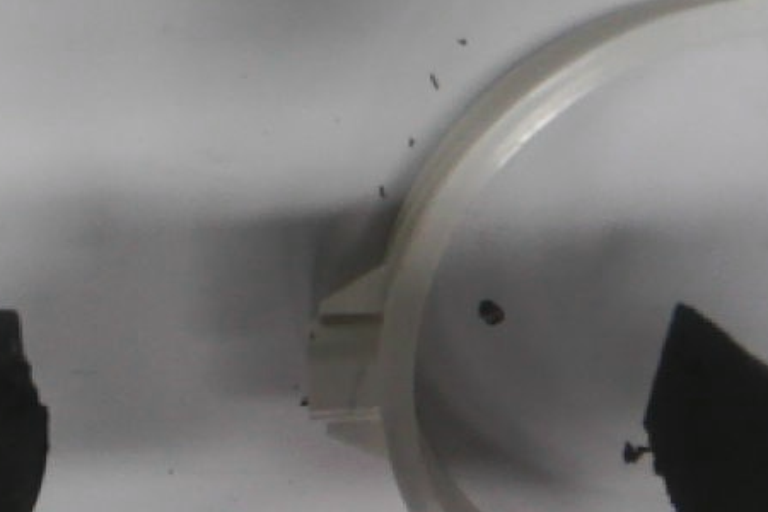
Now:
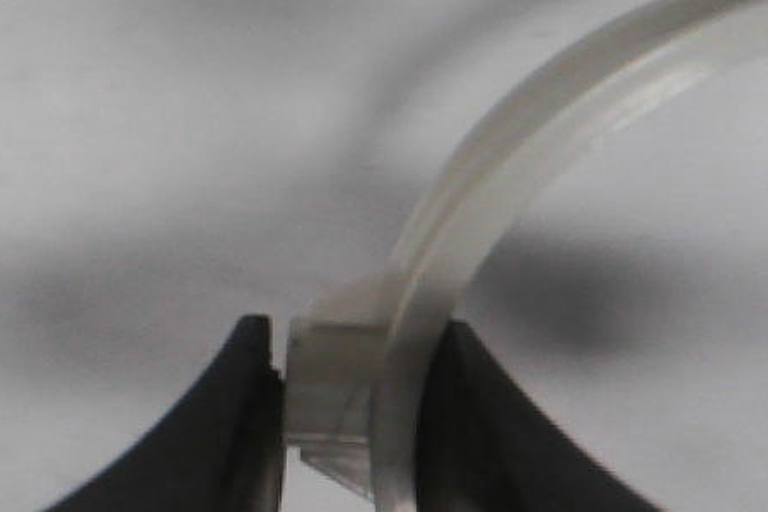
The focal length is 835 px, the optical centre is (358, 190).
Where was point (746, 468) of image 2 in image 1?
out of view
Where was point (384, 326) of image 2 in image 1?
moved
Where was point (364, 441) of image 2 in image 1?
moved
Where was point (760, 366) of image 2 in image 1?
out of view
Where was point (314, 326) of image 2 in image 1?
moved
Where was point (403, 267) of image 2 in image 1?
moved
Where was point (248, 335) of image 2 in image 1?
on the gripper
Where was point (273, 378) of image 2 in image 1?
on the gripper
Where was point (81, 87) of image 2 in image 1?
out of view
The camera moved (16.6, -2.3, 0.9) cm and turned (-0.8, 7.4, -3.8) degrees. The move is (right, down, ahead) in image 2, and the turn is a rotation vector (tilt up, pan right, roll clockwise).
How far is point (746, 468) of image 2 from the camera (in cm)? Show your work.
Same point in image 1: out of view, so can't triangulate
Depth ≈ 18.2 cm
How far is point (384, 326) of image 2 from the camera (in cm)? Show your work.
Same point in image 1: it moved, so can't triangulate
Depth ≈ 11.6 cm
